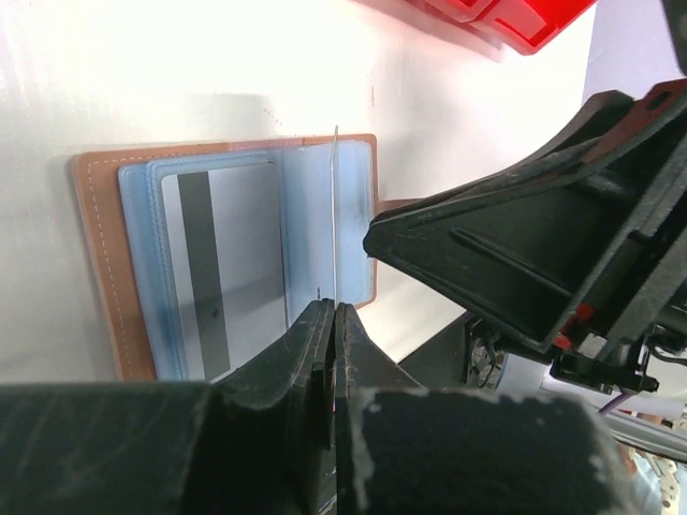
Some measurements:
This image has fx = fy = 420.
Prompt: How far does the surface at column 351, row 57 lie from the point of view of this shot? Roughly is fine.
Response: Its depth is about 218 millimetres.

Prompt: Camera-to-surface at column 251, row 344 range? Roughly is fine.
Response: 196 millimetres from the camera.

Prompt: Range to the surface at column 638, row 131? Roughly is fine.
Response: Estimated at 134 millimetres.

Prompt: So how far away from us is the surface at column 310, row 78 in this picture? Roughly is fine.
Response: I'd estimate 200 millimetres.

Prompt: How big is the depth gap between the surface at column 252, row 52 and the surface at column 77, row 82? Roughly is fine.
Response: The surface at column 252, row 52 sits 45 millimetres further back.

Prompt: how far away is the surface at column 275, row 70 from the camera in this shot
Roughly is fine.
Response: The surface at column 275, row 70 sits about 183 millimetres away.

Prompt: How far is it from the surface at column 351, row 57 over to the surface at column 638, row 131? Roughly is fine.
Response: Just about 140 millimetres.

